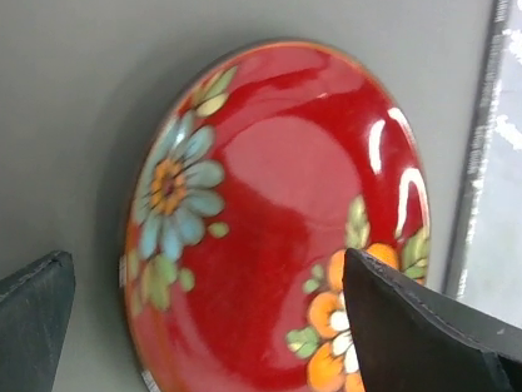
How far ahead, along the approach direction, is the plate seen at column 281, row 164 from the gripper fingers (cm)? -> 5.3 cm
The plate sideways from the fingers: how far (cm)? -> right 2.9 cm
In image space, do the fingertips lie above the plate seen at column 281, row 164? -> no
